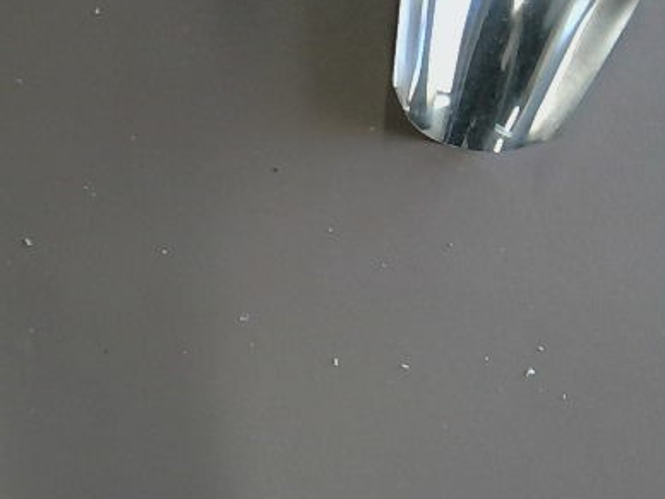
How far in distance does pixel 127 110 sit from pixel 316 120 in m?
0.078

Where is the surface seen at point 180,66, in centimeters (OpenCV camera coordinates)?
(-6.2, -7.5, 32.3)

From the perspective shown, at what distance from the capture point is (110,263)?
0.326 metres

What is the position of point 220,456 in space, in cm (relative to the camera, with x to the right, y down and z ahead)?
(-4.8, 8.8, 33.2)

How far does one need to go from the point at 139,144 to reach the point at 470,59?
0.136 meters

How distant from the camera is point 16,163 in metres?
0.322

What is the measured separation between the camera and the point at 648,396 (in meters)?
0.340

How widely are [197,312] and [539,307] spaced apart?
0.142 metres

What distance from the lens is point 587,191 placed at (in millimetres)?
334

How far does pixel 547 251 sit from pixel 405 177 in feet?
0.217

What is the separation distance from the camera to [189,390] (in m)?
0.330

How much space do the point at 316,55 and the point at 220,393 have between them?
14.6 centimetres

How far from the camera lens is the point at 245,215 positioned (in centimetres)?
32.7

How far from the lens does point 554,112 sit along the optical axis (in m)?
0.314

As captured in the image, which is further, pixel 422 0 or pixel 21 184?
pixel 21 184

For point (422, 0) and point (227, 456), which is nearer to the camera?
point (422, 0)

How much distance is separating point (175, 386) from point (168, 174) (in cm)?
8.9

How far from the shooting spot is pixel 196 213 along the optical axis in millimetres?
326

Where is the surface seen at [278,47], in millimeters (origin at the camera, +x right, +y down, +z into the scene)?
(-22, -83, 325)

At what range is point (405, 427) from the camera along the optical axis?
0.335 meters
